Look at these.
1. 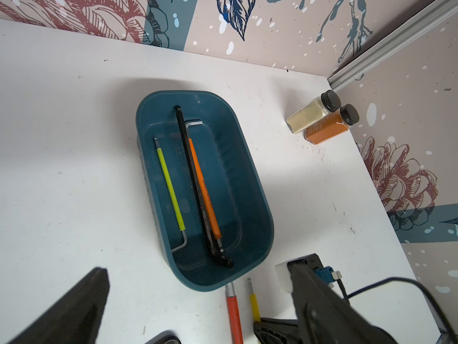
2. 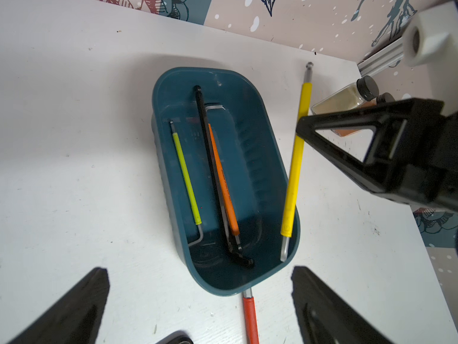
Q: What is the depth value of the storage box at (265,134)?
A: 29.1 cm.
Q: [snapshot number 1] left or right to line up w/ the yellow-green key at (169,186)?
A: Left.
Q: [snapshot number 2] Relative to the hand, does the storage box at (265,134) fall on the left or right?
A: Right.
